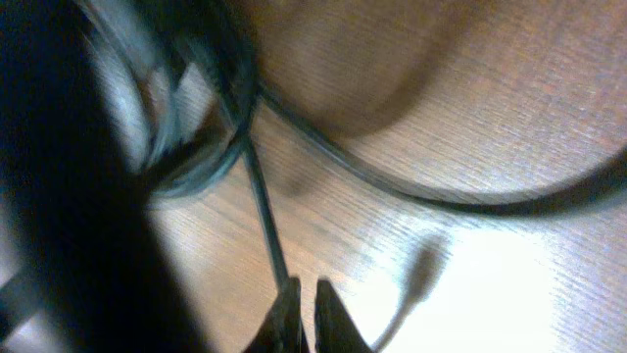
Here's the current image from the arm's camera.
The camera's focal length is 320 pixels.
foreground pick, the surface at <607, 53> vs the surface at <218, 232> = surface at <607, 53>
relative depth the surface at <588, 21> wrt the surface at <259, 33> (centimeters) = -3.0
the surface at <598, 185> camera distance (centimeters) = 9.4
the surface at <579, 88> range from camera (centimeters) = 8.7
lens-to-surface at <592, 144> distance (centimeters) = 9.1
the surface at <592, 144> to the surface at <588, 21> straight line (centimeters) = 3.4
